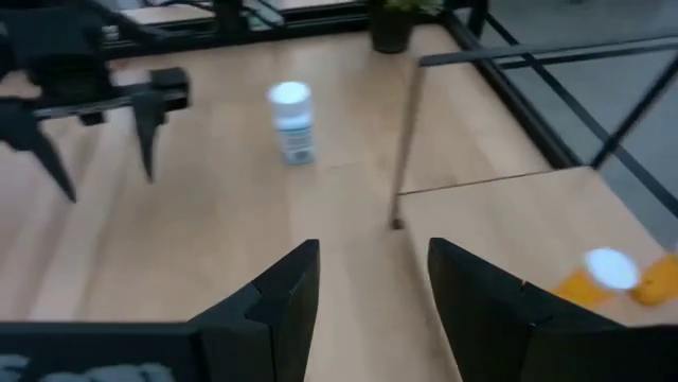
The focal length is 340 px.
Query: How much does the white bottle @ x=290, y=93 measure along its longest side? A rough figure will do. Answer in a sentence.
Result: The longest side of the white bottle @ x=290, y=93 is approximately 4 in.
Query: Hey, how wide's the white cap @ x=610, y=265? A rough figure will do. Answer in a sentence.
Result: The white cap @ x=610, y=265 is roughly 1 in across.
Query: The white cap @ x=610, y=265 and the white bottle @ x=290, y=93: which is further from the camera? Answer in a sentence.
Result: Of the white cap @ x=610, y=265 and the white bottle @ x=290, y=93, the one sitting further away is the white bottle.
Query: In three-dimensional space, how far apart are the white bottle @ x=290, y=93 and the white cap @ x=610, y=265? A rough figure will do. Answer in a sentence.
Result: Between the white bottle @ x=290, y=93 and the white cap @ x=610, y=265, the distance is 12 in.
